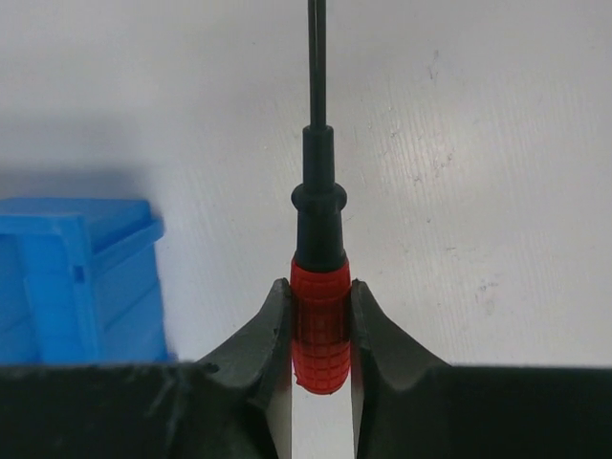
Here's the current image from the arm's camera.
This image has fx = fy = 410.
foreground pick, the surface at (564, 254) vs the surface at (581, 21) = surface at (581, 21)
depth excess of the surface at (546, 103) over the surface at (313, 156) (cm) = 19.0
the surface at (106, 186) compared to the surface at (251, 32), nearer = surface at (251, 32)
camera depth of the surface at (534, 46) (cm) = 29.2
spatial distance the surface at (564, 254) to the surface at (534, 46) (cm) = 16.7
